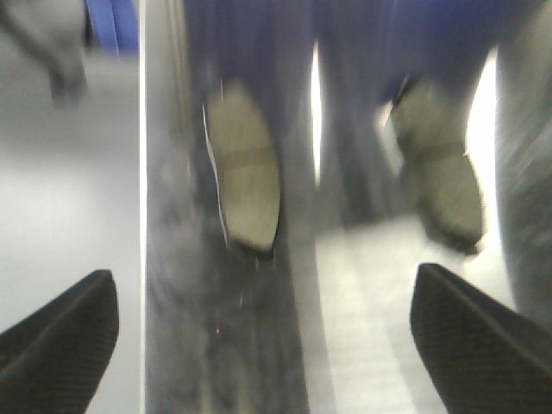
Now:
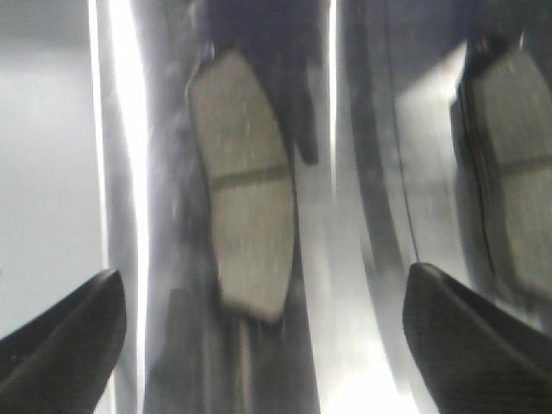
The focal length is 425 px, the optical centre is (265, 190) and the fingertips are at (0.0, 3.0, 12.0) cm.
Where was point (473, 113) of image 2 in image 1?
[401, 124]
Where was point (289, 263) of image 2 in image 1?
[276, 212]
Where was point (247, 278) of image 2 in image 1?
[246, 221]
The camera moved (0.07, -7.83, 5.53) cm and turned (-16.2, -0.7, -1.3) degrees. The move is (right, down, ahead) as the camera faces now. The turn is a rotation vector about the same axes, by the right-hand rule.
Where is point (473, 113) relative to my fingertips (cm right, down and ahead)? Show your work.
Match in image 1: (401, 124)
Lens distortion: small
With the camera's turn undone = (401, 124) rotated by (16.2, 0.7, 1.3) degrees = (422, -5)
Shift in y = -5 - 113 = -118 px
Pixels from centre = -5 - 190 = -195 px
Depth = (focal length · move down - pixels from centre · move ahead) / shift = (425 · (-7.83) - (-195) · 5.53) / (-118) = (-3327.75 - (-1078.35)) / (-118) = -2249.4 / (-118) = 19.1 cm
Right of the camera = (x - centre x) · depth / focal length = (473 - 265) · 19.1 / 425 = 9.3 cm
Down from the camera = (y - centre y) · depth / focal length = (113 - 190) · 19.1 / 425 = -3.5 cm
From the fingertips = (right, down, depth) - fingertips = (9.3, -3.5, 19.1) - (0.0, 3.0, 12.0) = (9.3, -6.5, 7.1) cm
Between the fingers? no
